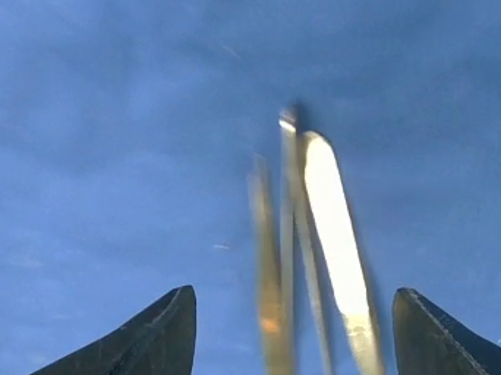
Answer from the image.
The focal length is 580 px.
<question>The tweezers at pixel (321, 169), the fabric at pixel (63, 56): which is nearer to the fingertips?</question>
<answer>The tweezers.</answer>
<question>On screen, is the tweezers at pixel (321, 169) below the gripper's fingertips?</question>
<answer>No.</answer>
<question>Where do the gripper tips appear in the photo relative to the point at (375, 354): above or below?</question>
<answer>Above.</answer>
